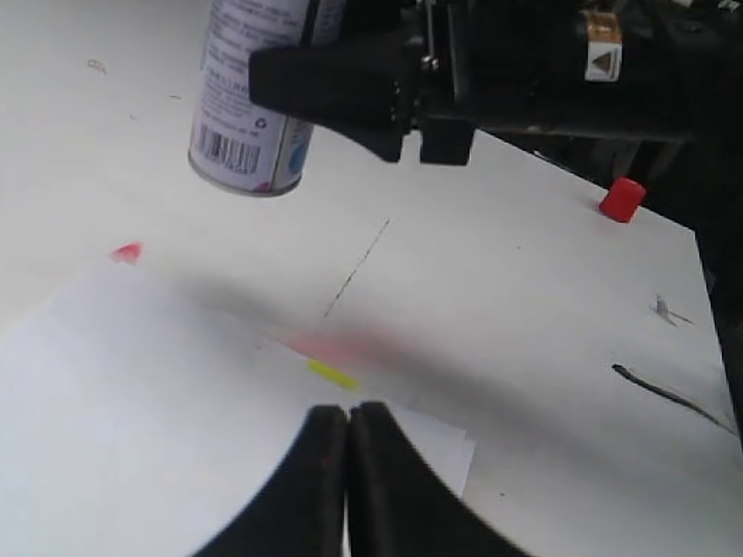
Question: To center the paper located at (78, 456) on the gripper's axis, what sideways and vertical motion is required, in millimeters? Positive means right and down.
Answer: [-111, 92]

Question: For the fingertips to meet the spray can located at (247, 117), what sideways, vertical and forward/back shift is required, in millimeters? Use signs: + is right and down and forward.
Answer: [-39, -42, 182]

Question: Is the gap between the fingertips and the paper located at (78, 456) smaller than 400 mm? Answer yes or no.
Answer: yes

